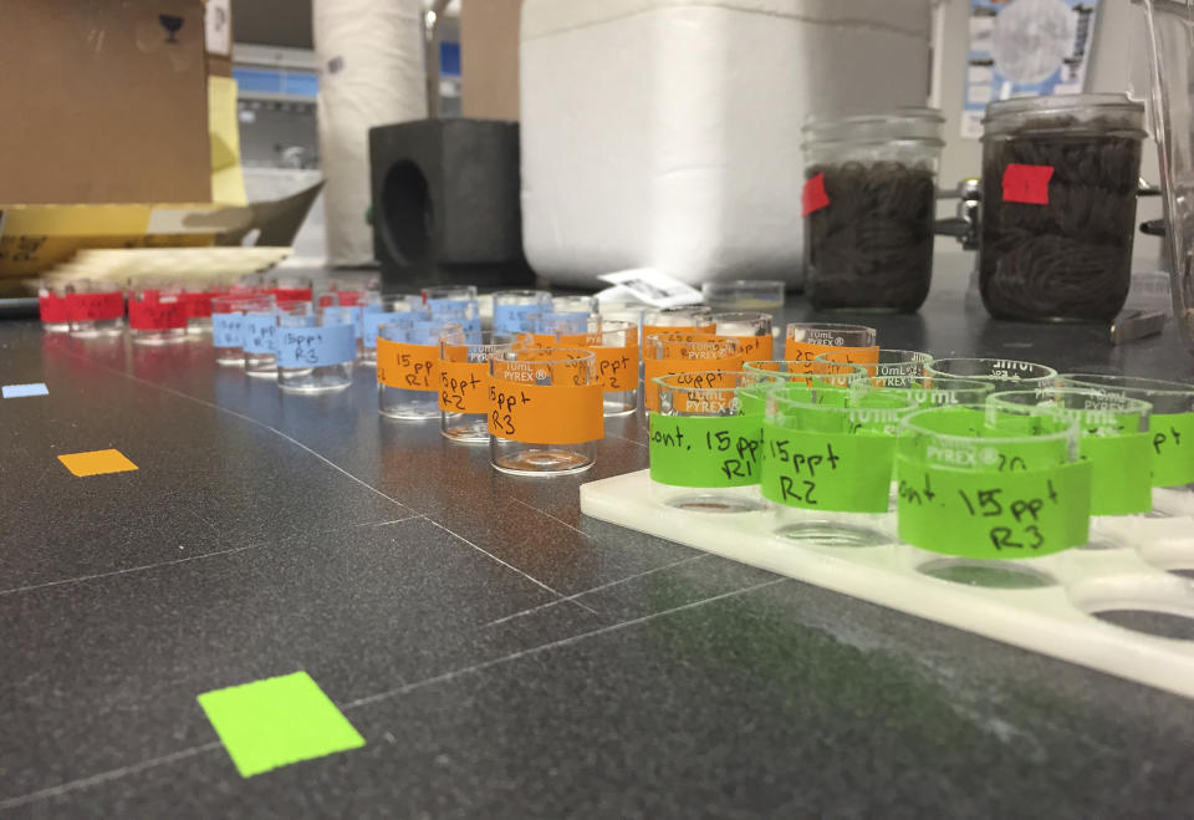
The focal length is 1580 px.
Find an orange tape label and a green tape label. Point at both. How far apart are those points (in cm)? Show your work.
Orange tape label: at (545, 413), depth ≈ 30.9 cm
Green tape label: at (994, 509), depth ≈ 24.8 cm
Offset in the image plane ≈ 7.4 cm
Depth offset = 30.9 - 24.8 = 6.1 cm
Total distance = √(offset in the image plane² + depth offset²) = √(7.4² + 6.1²) = 9.6 cm
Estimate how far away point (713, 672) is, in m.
0.239
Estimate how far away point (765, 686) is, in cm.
23.6
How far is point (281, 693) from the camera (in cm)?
23.6
